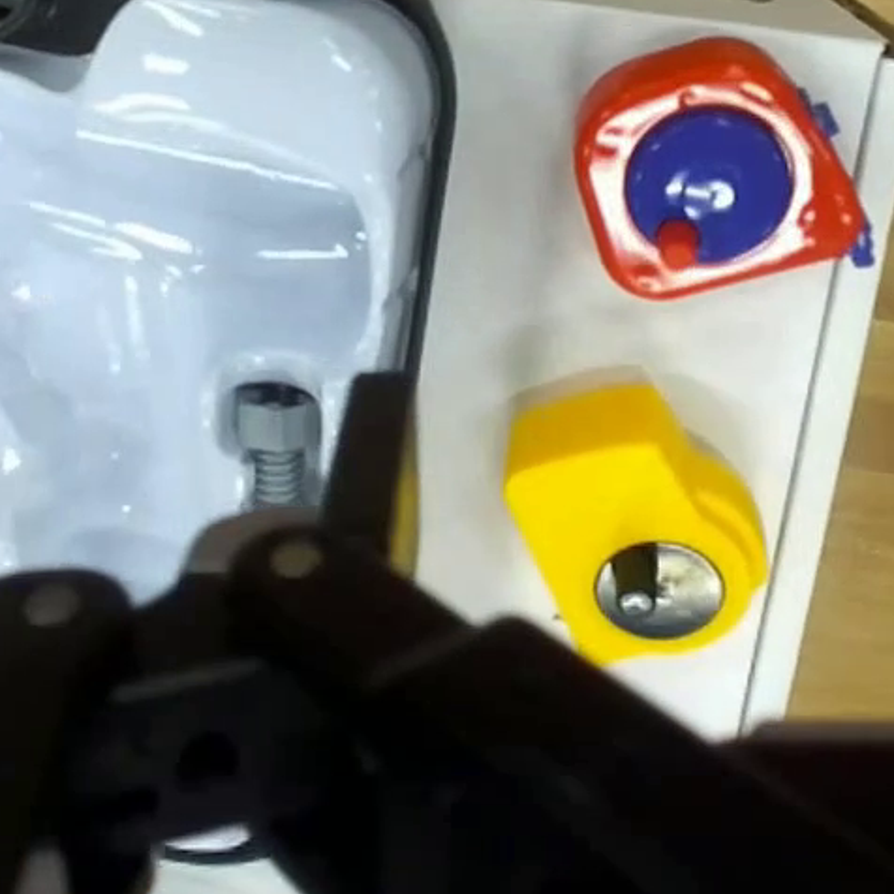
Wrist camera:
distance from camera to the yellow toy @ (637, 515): 31 centimeters
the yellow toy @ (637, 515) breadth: 5 centimeters
